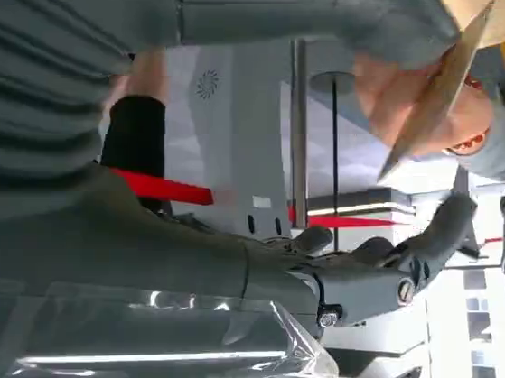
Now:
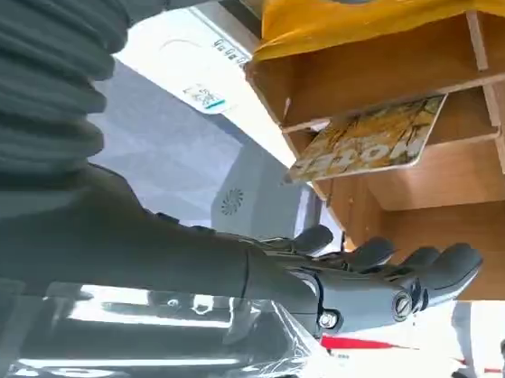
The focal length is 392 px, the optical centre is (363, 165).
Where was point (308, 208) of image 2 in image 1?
[292, 93]
